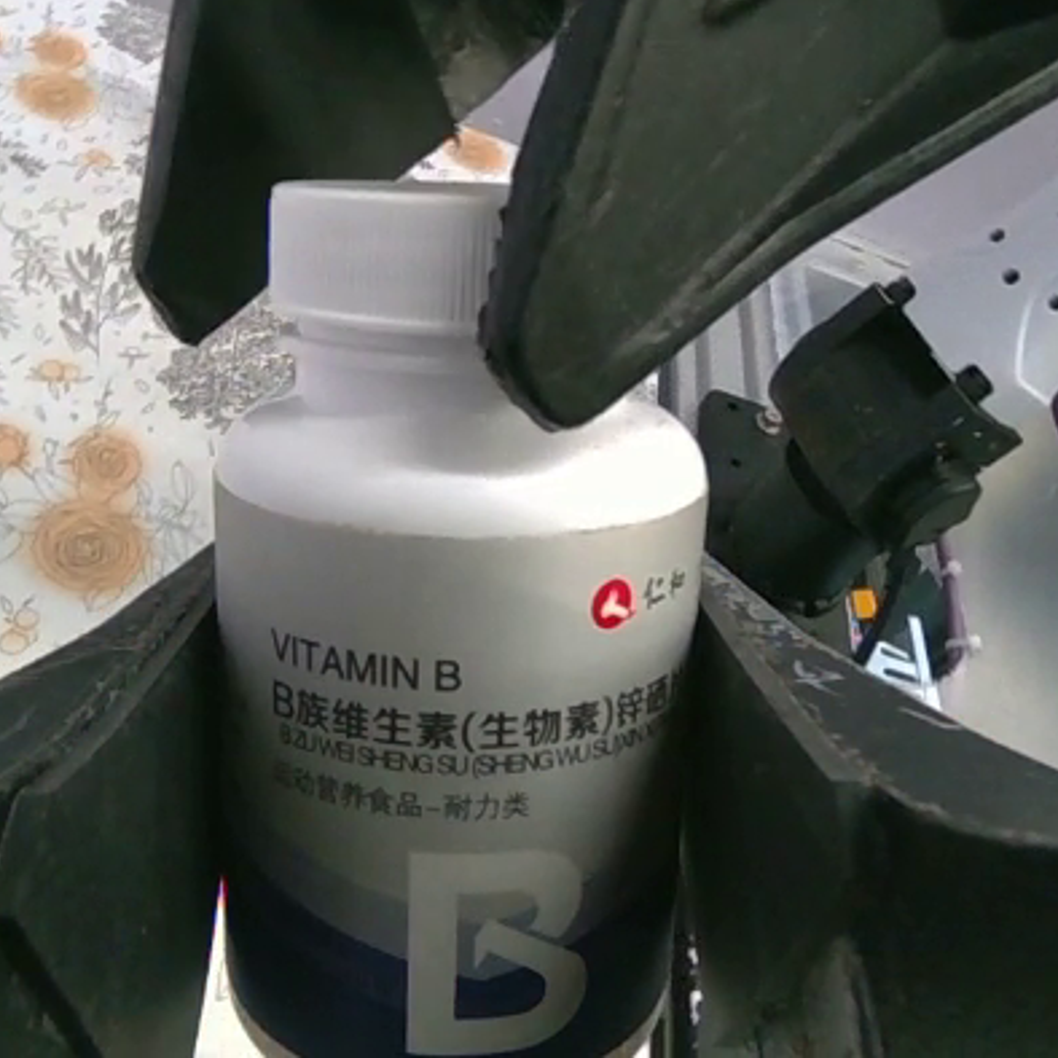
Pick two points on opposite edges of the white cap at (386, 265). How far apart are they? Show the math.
Real size ~ 1.2 cm
Opposite edges: (385, 331), (388, 183)
Size in the image = sqrt((388 - 385)**2 + (331 - 183)**2) = 148 px
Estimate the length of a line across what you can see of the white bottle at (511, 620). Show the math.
Real size ~ 4.5 cm
Opposite edges: (221, 620), (694, 620)
Size in the image = 694 - 221 = 473 px
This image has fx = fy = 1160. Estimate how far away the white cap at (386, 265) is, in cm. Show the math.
Depth = focal length * real size / size in the image = 1160 * 1.2 / 148 = 9.4 cm
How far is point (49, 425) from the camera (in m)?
0.466
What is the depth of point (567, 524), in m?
0.098
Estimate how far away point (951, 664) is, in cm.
54.6
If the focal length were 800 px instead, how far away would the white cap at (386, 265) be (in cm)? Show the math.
Depth = focal length * real size / size in the image = 800 * 1.2 / 148 = 6.5 cm
